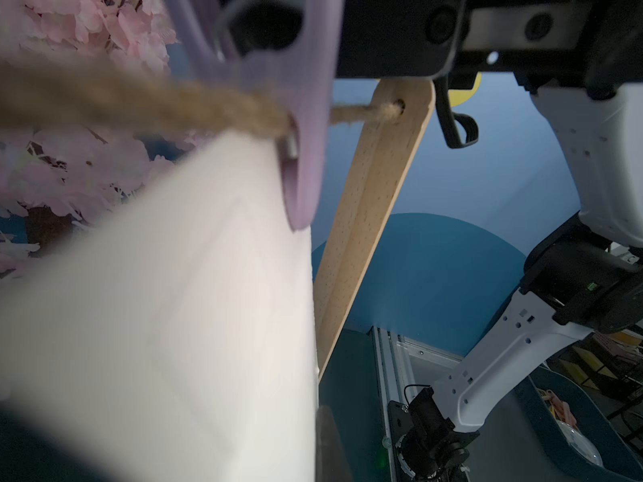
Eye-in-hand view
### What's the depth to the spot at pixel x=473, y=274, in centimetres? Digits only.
65.1

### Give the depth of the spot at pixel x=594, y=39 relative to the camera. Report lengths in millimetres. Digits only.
80

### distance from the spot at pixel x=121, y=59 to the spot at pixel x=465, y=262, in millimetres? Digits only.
688

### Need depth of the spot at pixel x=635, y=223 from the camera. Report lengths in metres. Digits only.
0.237

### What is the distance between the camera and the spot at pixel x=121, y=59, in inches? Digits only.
11.3

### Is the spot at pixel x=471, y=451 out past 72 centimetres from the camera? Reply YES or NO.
NO.

